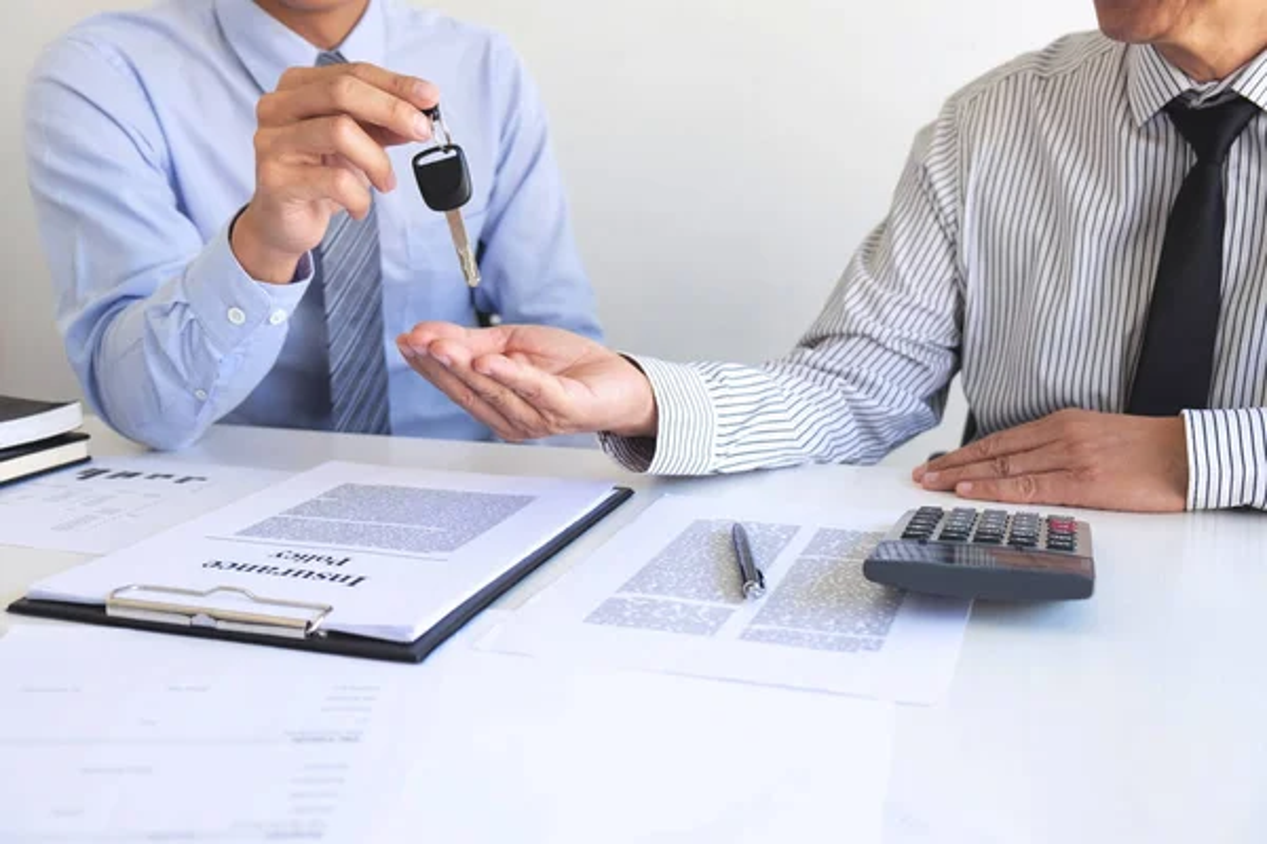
> What does the clipboard measure lengthwise? Report lengths in cm.
32.9 cm
> the shirt cuff near 239,296 vs the white paper document near 349,547, which is further away
The shirt cuff
> How long is the white paper document near 349,547 please? Report lengths in cm.
34.5 cm
> length the metal clipboard clip please
Report lengths in cm.
11.4 cm
> Not the length, the width: how wide is the shirt cuff near 239,296? Report lengths in cm.
9.0 cm
